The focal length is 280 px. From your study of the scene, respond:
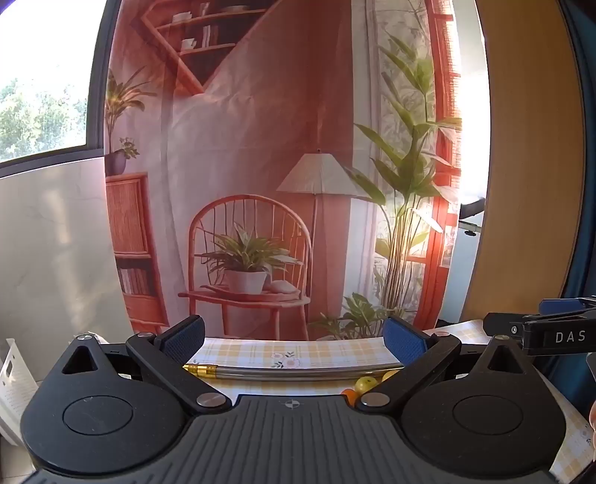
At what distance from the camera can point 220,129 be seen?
74.0 cm

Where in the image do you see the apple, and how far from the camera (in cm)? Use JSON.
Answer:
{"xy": [363, 384], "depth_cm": 45.7}

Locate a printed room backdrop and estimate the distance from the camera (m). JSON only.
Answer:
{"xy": [260, 168], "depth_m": 0.773}

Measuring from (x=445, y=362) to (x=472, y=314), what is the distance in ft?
2.768

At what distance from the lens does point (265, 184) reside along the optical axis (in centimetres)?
78.8

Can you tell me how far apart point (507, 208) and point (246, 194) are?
0.754 m

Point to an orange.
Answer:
[349, 396]

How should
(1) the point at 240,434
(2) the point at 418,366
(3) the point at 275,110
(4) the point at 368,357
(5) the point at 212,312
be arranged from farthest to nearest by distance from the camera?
1. (5) the point at 212,312
2. (3) the point at 275,110
3. (4) the point at 368,357
4. (2) the point at 418,366
5. (1) the point at 240,434

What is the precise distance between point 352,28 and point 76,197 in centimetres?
126.4

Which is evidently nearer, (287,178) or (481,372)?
(481,372)

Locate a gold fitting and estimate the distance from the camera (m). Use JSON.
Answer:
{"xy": [203, 370], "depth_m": 0.496}

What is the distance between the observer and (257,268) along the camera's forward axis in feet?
2.872

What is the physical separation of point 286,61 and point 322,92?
0.143 metres

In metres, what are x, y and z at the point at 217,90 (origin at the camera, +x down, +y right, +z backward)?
(-0.470, -0.221, -0.701)

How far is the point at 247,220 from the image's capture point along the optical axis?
824mm

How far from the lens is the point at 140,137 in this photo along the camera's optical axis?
0.747 metres

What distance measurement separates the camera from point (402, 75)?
66.3 cm

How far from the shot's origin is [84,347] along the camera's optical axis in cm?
7.3

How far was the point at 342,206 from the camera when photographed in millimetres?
803

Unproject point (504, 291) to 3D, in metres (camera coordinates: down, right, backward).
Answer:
(0.118, 0.608, -0.625)

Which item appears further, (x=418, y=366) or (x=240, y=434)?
(x=418, y=366)
